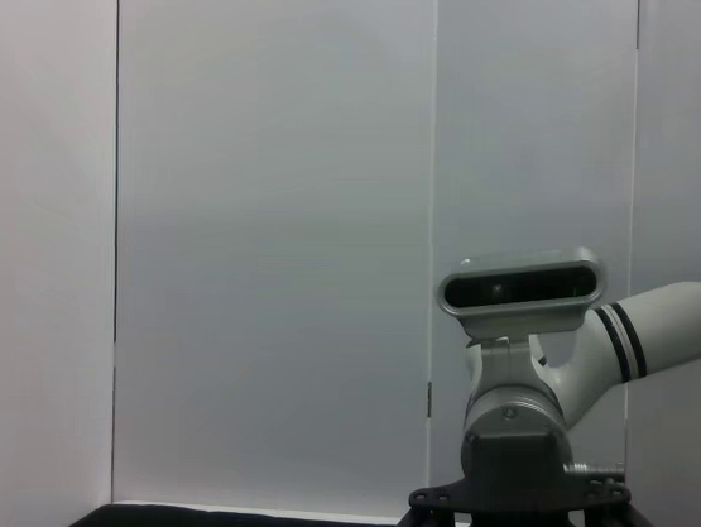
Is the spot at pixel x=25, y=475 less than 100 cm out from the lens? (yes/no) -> yes
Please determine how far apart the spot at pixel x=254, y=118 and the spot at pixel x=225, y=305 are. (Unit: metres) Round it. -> approx. 0.22 m
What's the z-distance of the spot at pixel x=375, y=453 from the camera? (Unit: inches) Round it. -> approx. 35 in
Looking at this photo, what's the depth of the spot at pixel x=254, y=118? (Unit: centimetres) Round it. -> approx. 91 cm
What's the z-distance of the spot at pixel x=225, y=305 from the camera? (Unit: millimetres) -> approx. 911 mm
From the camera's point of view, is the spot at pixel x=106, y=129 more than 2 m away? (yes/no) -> no
